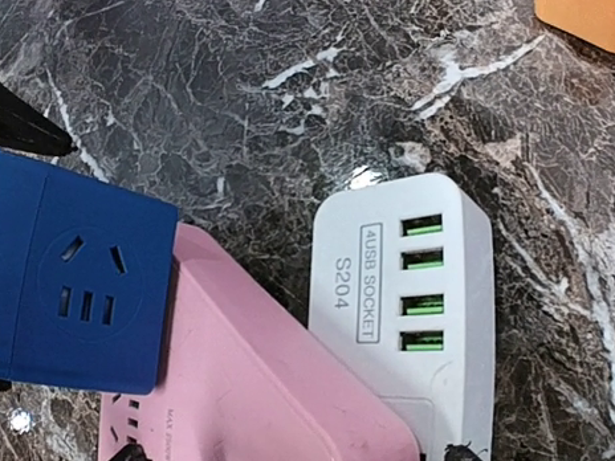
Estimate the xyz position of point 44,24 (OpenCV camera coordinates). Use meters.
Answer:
(-0.220, -0.175, 0.311)

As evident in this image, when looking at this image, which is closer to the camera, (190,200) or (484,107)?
(484,107)

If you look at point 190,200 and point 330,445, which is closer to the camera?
point 330,445

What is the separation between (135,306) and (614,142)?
0.18 meters

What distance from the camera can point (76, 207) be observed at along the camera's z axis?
10.9 cm

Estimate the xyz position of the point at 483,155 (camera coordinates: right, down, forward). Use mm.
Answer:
(66, -28, 162)

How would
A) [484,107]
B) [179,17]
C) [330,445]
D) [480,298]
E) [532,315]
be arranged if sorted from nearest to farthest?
[330,445]
[480,298]
[532,315]
[484,107]
[179,17]

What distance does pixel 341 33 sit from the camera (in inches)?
7.89

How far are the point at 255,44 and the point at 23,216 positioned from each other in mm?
154

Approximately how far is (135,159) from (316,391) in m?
0.17

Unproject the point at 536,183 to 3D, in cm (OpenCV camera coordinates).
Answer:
(8.4, -1.8, 15.2)

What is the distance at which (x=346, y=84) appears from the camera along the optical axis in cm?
19.0

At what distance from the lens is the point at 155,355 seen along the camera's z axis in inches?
4.69

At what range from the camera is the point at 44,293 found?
10.0 cm

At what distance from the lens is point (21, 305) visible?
3.75 inches

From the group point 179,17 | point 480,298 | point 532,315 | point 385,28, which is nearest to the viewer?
point 480,298

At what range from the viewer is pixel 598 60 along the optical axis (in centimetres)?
15.6

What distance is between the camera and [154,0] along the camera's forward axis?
0.26 metres

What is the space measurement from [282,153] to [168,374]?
0.11 m

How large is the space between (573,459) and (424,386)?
0.07 m

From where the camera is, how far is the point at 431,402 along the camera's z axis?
104 mm

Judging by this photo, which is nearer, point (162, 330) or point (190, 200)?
point (162, 330)

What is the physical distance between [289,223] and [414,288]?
0.07 m
